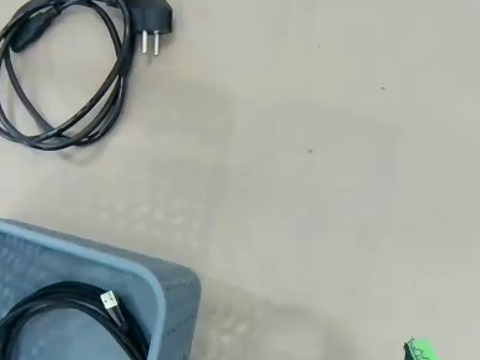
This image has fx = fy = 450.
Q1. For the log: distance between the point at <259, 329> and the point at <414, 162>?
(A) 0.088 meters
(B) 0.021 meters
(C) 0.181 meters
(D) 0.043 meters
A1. C

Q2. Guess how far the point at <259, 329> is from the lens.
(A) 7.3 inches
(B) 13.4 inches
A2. B

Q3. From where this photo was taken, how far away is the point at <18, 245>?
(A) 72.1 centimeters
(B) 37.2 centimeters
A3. B

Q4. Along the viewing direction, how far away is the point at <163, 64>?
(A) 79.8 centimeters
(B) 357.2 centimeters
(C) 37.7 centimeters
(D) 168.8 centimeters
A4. C

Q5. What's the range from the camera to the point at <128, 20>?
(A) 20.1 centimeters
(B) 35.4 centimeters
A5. B

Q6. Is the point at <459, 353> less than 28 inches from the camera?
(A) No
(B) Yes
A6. B

